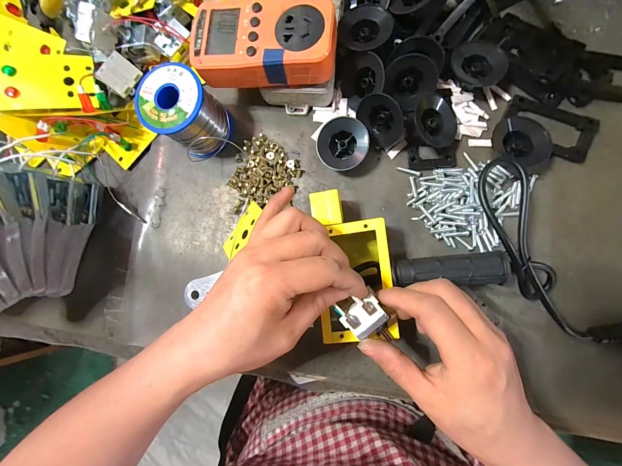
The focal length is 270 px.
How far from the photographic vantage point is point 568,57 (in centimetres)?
24.0

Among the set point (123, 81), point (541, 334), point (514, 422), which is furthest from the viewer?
point (123, 81)

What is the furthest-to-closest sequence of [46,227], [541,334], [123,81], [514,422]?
[123,81] → [46,227] → [541,334] → [514,422]

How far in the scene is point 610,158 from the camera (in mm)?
244

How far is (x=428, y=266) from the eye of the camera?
22.3cm

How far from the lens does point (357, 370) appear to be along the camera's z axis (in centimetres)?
25.3

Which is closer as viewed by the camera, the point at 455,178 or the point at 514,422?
the point at 514,422

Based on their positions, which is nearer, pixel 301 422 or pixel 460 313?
pixel 460 313

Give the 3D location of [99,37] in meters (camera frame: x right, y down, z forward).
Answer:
(-0.221, -0.205, 0.282)

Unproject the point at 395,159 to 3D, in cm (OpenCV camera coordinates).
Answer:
(8.5, -7.3, 26.9)

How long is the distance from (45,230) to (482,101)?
447 millimetres

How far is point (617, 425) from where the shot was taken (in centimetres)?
22.4

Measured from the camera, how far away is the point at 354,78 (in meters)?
0.265

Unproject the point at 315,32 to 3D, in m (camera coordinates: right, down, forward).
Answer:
(0.004, -0.166, 0.224)

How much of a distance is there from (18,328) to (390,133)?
1.590 ft

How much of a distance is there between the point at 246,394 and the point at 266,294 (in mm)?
312

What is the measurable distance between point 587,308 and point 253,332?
0.289 m

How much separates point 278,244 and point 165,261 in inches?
7.14

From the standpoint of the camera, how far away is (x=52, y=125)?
289mm

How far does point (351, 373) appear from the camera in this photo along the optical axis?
0.253 meters

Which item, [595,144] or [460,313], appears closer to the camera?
[460,313]

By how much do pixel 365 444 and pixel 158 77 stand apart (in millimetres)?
374

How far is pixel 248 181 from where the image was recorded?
0.283 meters
